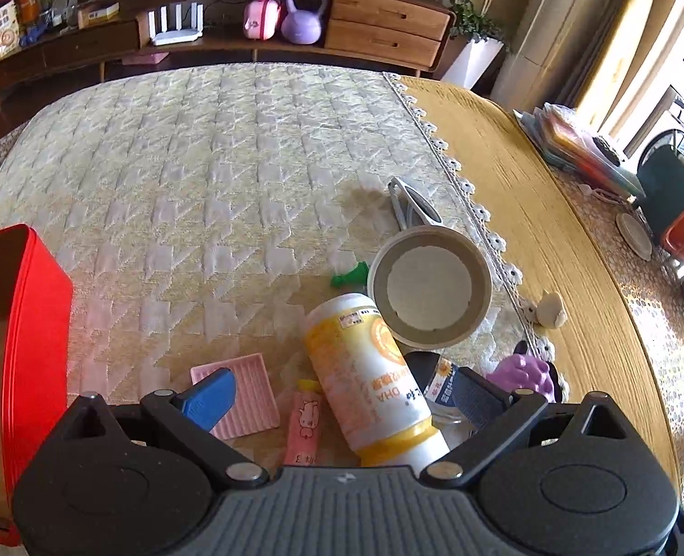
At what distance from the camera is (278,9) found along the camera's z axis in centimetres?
110.6

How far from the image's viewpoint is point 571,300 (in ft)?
0.889

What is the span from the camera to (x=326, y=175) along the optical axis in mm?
290

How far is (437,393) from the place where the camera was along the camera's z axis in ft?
0.605

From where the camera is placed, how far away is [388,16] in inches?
43.90

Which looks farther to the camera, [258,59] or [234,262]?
[258,59]

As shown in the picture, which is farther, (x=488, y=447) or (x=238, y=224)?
(x=238, y=224)

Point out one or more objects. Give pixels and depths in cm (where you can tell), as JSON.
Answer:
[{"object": "red tin", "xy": [25, 350]}, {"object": "curtained window", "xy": [632, 54]}, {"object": "white-and-yellow bottle", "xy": [372, 378], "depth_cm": 15.4}, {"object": "desk", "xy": [239, 177], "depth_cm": 27.1}, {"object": "quilted cream tablecloth", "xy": [212, 168], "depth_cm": 27.3}]

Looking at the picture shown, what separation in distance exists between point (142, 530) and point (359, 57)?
1616mm

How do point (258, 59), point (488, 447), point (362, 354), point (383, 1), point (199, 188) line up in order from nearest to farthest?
point (488, 447) < point (362, 354) < point (199, 188) < point (383, 1) < point (258, 59)

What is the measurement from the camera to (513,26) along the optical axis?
1199 millimetres

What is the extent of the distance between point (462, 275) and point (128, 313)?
21.5cm

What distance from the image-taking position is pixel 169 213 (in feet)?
0.784

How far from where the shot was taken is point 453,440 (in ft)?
0.607

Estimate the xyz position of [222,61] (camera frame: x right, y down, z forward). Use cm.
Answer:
(-58.2, -106.2, 135.7)

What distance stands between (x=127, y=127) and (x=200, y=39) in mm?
1373

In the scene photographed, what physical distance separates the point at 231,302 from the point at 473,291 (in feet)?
0.498

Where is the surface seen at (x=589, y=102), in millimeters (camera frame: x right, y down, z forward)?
(1110, -804, 1088)
